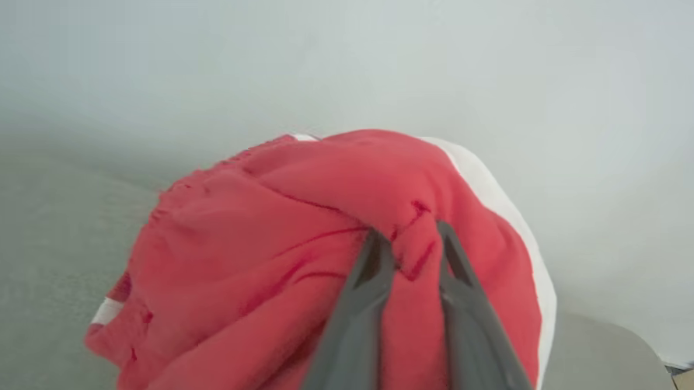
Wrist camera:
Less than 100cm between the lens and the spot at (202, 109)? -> yes
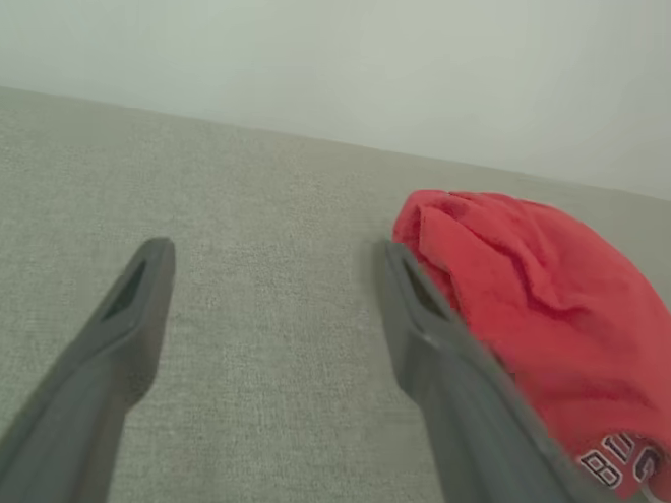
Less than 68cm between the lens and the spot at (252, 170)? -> yes
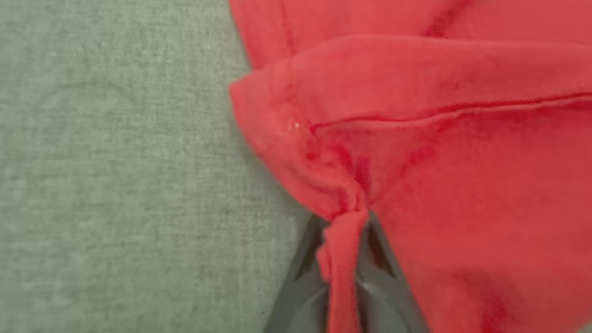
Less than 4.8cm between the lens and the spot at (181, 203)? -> no
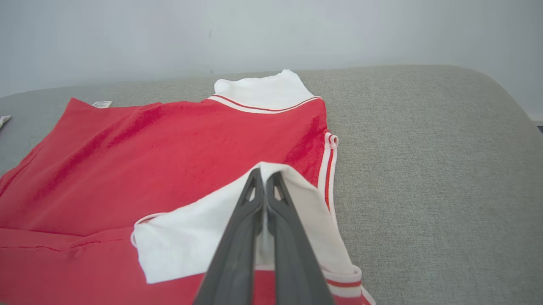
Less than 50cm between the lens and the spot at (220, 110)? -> yes
